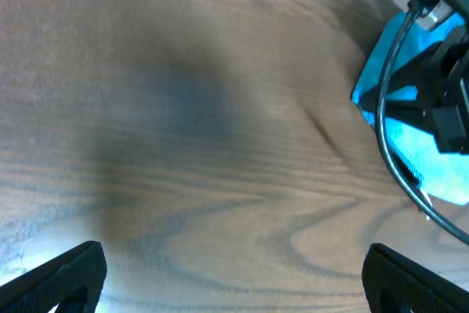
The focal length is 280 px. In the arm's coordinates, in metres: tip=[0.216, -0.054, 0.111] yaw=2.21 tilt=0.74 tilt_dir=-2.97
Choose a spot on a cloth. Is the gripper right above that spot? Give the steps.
Cloth: pixel (448, 173)
Going straight down, the gripper lands at: (166, 231)
Gap right in the picture ≈ 0.295 m
Gap up in the picture ≈ 0.058 m
Picture right, in the arm's axes = (cos(yaw), sin(yaw)) = (cos(2.21), sin(2.21)) = (-0.597, 0.803)
Picture up, in the arm's axes = (-sin(yaw), cos(yaw)) = (-0.803, -0.597)
Move = gap right × picture right + gap up × picture up = 0.295 × (-0.597, 0.803) + 0.058 × (-0.803, -0.597) = (-0.223, 0.202) m
Target = tip + move = (0.216, -0.054) + (-0.223, 0.202) = (-0.007, 0.148) m
Length of the move = √((-0.223)² + 0.202²) = 0.301 m
Lined up (within 0.02 m)? 0.301 ≥ 0.02, so no
